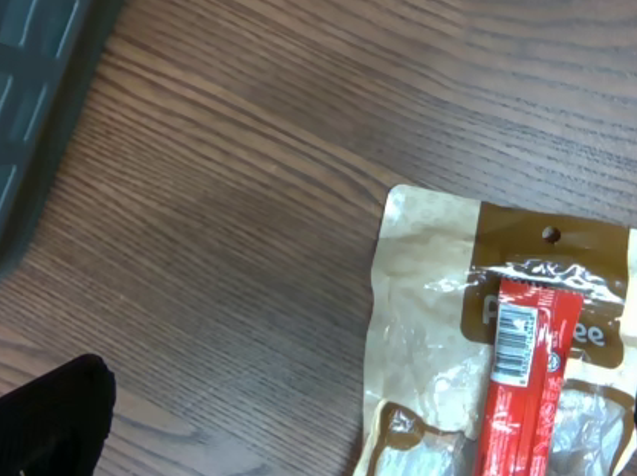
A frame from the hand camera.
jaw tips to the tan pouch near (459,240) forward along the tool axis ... 13.5 centimetres.
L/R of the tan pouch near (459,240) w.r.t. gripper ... Right.
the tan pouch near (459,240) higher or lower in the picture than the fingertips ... Higher.
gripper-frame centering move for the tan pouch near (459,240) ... 4.4 centimetres to the right, 4.5 centimetres down.
